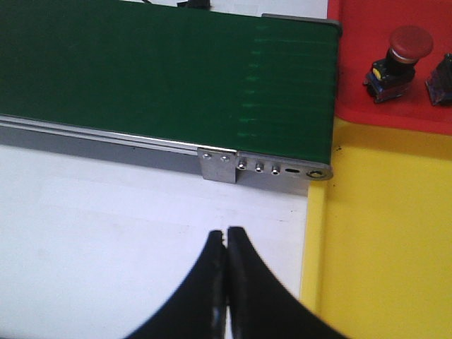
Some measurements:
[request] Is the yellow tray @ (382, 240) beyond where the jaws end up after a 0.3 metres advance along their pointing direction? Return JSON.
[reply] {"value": false}
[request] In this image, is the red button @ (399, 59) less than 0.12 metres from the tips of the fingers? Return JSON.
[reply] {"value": false}
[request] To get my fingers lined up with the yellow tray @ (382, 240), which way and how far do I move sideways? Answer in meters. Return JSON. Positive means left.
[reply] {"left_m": -0.139}
